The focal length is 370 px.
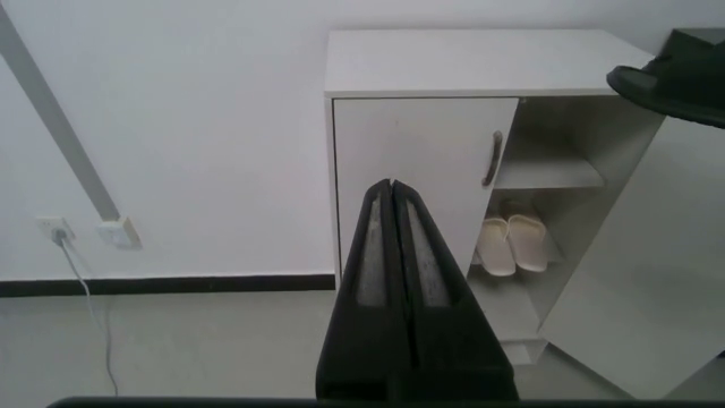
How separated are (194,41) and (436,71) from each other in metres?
0.415

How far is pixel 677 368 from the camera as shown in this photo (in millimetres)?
624

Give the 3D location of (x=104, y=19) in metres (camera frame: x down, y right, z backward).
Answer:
(-0.298, -0.402, -0.588)

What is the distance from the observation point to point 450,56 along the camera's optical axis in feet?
1.634

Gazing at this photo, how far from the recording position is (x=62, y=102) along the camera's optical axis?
2.202ft

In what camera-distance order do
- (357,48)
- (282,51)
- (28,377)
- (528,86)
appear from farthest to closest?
(28,377) → (282,51) → (357,48) → (528,86)

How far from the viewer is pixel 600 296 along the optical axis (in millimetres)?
661

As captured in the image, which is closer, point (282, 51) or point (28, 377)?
point (282, 51)

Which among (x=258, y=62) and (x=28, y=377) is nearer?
(x=258, y=62)

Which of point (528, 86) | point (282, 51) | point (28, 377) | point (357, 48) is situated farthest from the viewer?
point (28, 377)

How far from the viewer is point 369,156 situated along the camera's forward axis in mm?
462

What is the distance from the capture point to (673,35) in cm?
63.2

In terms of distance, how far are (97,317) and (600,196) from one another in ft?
3.915

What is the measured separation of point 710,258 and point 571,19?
426 millimetres

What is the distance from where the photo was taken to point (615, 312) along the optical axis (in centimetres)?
65.7

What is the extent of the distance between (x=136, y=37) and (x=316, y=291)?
716 millimetres

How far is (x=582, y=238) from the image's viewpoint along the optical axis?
65.8cm

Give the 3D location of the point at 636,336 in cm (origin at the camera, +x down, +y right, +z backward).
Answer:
(22.7, 49.3, -65.1)

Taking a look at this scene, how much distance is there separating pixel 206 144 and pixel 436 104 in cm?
50.1

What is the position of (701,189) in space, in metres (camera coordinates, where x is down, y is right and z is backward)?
(-0.024, 0.453, -0.484)

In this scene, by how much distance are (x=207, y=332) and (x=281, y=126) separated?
58.0cm

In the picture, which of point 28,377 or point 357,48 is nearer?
point 357,48

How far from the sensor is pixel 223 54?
630 mm
